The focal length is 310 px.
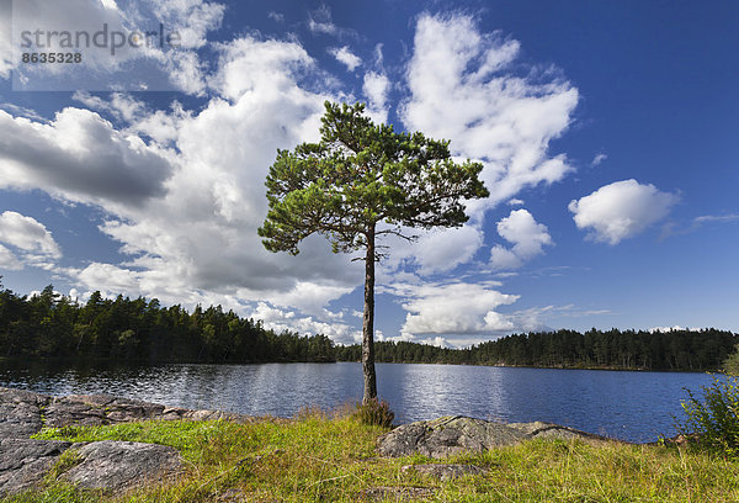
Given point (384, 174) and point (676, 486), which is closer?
point (676, 486)

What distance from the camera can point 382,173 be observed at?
12547 mm

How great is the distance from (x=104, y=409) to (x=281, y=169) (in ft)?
42.5

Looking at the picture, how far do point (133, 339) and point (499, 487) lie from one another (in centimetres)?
8940

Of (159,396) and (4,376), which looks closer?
(159,396)

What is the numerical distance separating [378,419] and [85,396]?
14569 mm

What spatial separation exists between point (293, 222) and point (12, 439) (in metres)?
9.76

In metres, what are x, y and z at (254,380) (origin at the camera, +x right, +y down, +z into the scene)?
(-17.30, 19.34, 47.25)

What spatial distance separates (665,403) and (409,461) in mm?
48408

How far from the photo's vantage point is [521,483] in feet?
15.7

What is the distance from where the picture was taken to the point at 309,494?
4695 mm

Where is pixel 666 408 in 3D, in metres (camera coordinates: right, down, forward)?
(32.07, 16.93, 33.91)

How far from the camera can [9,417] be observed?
1035 cm

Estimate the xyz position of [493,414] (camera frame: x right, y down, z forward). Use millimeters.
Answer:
(10629, 14013, 27000)

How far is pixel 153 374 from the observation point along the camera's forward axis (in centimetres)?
4716

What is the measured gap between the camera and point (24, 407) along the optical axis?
11.3m

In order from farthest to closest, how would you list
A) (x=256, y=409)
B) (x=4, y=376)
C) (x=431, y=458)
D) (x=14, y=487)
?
1. (x=4, y=376)
2. (x=256, y=409)
3. (x=431, y=458)
4. (x=14, y=487)

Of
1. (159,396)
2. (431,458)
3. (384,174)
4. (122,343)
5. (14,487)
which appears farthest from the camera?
(122,343)

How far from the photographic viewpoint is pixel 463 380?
68.0 meters

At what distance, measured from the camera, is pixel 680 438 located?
38.5ft

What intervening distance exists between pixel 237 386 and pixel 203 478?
38.8m

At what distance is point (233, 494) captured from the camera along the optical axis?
4812 mm

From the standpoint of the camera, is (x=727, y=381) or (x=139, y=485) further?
(x=727, y=381)
